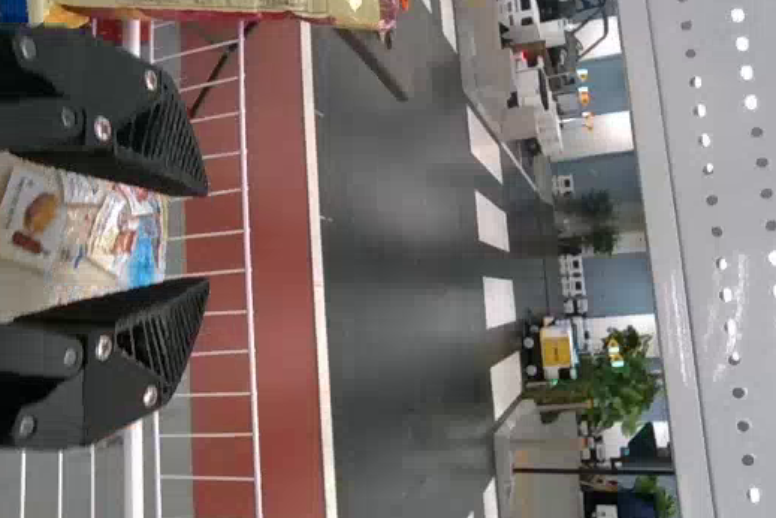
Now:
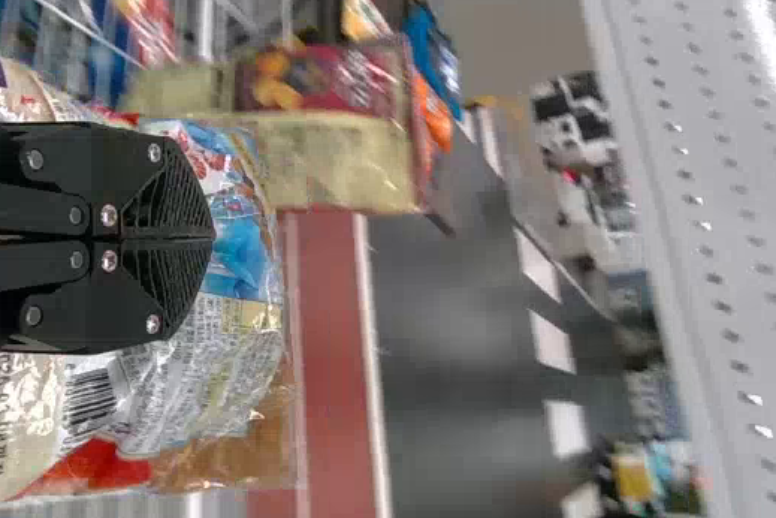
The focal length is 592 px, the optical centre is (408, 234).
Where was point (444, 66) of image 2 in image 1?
out of view
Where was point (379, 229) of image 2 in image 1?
[327, 95]
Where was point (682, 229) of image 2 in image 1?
[671, 54]
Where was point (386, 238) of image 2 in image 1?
[334, 106]
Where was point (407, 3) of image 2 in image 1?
out of view
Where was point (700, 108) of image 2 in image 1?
out of view
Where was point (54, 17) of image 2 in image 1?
out of view
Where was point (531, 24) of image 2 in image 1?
out of view
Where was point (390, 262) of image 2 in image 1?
[338, 131]
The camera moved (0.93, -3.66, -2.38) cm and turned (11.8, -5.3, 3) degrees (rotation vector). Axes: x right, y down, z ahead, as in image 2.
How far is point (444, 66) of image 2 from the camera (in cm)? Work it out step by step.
Same point in image 1: out of view, so can't triangulate
Depth by eye ≈ 183.0 cm
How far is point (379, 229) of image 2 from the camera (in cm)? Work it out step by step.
Same point in image 1: (327, 95)
Lens distortion: small
Corrected for the turn = (327, 95) rotated by (-11.8, 5.3, -3) degrees = (380, 223)
Shift in y = 223 − 229 = -6 px, too small to triangulate
Depth by eye ≈ 322.0 cm
